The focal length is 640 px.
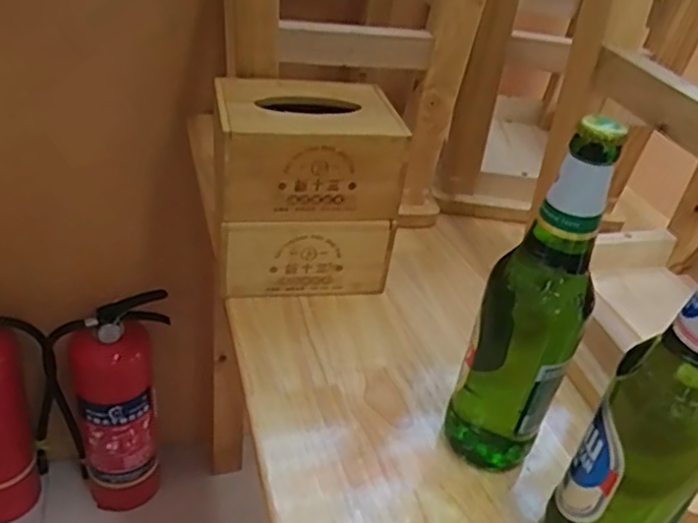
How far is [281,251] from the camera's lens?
573 millimetres

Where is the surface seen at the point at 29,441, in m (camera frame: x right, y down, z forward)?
(-0.557, 0.314, 1.111)

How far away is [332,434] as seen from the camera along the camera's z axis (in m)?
0.481

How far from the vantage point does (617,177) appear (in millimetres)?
768

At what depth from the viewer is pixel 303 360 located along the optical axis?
54.0 cm

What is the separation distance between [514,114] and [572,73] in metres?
0.492

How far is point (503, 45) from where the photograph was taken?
0.680m

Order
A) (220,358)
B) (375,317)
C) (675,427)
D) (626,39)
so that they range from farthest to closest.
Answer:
(220,358) > (375,317) > (626,39) > (675,427)

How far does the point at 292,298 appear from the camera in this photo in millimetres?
607

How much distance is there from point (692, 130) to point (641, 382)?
0.197 metres

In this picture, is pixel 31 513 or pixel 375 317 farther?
pixel 31 513

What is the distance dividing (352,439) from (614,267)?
365 millimetres

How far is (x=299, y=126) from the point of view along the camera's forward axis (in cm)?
55.5

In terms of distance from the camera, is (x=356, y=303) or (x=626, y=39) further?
(x=356, y=303)

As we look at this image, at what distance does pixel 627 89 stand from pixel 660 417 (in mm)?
272

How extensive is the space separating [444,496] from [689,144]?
30.2 cm

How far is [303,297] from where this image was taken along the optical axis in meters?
0.609

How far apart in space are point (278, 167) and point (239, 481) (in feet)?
2.876

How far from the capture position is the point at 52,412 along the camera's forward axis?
3.668ft

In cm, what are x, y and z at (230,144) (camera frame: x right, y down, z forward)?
(-9.4, -9.4, 50.9)

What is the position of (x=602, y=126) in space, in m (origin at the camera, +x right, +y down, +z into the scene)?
(0.137, -0.073, 0.346)

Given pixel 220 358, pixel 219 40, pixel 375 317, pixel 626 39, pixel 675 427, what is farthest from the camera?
pixel 220 358

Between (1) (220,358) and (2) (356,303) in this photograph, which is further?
(1) (220,358)
